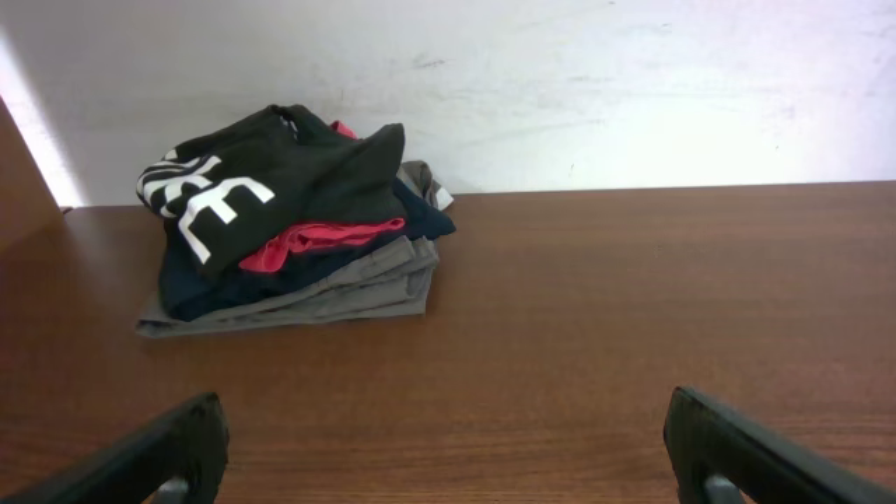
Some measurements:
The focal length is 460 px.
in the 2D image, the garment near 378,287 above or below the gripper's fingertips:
Above.
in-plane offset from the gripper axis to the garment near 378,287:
0.063m left, then 0.131m down.
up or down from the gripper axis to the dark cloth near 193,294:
Down.
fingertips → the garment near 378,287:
0.312m.
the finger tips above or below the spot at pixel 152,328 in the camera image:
Below.
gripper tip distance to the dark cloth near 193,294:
0.350m.
